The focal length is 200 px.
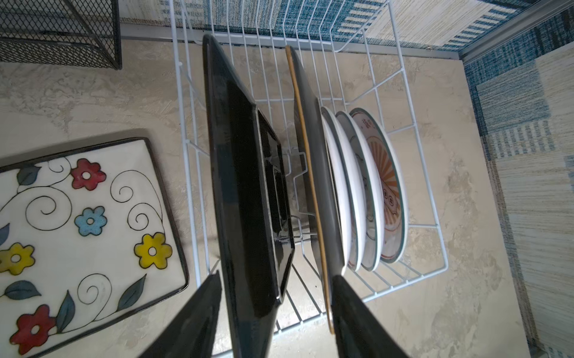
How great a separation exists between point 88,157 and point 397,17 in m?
0.604

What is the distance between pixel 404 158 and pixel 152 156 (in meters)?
0.483

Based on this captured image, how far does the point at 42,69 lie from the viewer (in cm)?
28.2

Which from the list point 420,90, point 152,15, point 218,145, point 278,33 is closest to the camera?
point 218,145

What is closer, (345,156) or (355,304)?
(355,304)

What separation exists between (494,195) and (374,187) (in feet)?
1.932

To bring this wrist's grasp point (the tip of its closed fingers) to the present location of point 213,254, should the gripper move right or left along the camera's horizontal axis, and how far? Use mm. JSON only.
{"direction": "left", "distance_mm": 95}

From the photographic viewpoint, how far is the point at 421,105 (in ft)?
1.546

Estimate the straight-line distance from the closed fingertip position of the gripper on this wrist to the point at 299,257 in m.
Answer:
0.269

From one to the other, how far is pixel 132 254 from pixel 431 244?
553 millimetres

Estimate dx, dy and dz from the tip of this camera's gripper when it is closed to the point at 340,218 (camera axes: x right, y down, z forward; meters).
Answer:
(0.055, -0.015, 0.076)

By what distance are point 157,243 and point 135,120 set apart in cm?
17.5

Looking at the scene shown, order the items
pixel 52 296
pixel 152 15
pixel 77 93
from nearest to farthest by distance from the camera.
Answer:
1. pixel 52 296
2. pixel 77 93
3. pixel 152 15

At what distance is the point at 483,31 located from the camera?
1.639ft

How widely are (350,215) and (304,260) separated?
199 millimetres

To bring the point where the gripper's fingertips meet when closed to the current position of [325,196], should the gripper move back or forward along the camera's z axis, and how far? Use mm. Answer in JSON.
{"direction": "forward", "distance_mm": 44}

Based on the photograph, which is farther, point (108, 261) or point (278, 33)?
point (278, 33)

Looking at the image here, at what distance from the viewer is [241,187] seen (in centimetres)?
12.9

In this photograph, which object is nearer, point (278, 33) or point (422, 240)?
point (278, 33)

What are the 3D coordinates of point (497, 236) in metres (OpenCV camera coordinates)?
(0.541, 0.145, 0.487)

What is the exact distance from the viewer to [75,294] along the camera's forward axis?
0.250 m

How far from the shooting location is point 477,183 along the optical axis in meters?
0.491

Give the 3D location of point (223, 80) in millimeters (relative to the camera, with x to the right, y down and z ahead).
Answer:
(-34, -56, 130)

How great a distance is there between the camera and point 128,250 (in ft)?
0.893

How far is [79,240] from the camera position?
0.259m

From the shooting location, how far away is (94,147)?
271 mm

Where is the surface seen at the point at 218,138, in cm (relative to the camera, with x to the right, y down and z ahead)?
(-3.4, -1.9, 11.8)
